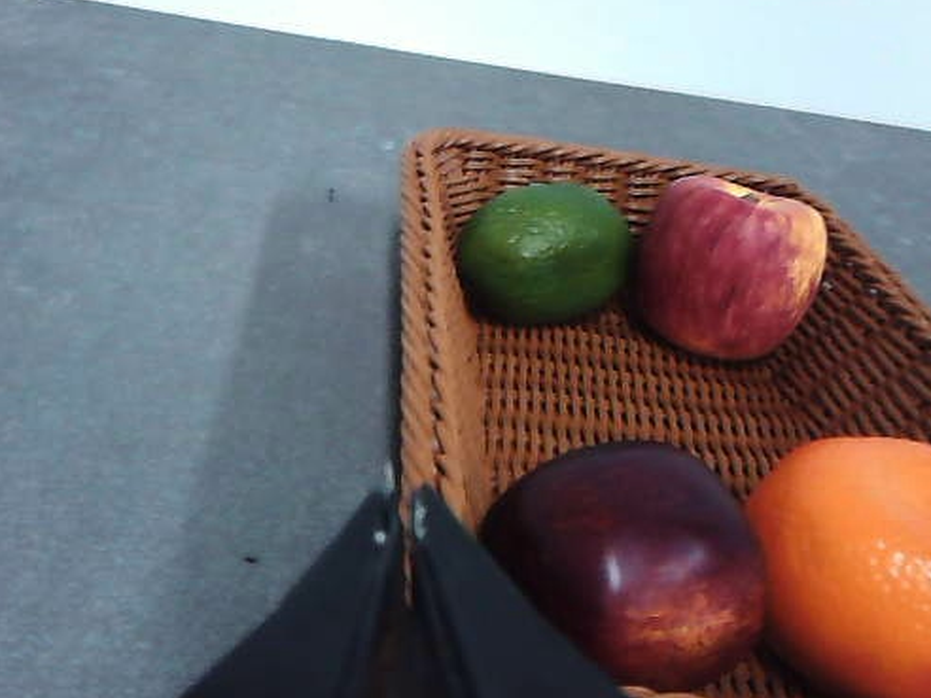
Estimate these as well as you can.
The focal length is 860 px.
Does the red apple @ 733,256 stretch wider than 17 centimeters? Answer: no
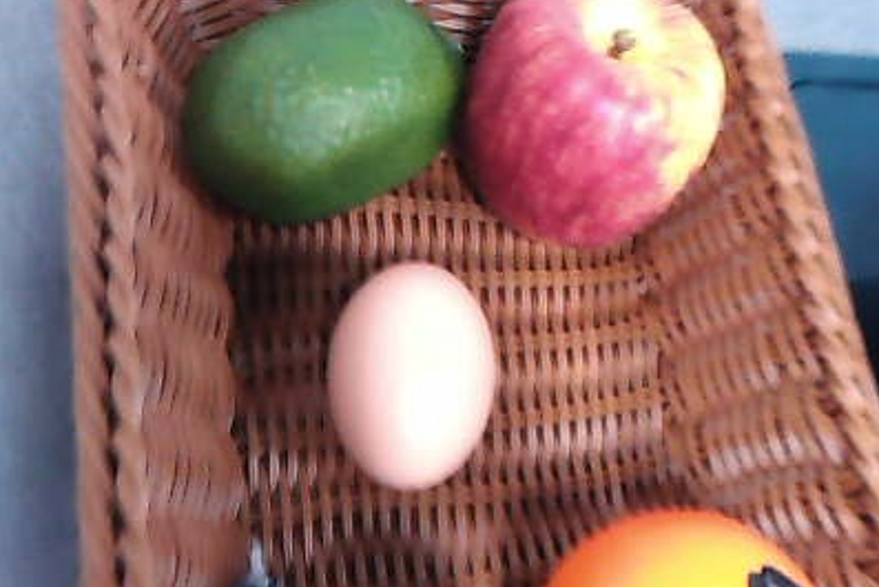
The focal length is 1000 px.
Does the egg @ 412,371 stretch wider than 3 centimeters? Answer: yes
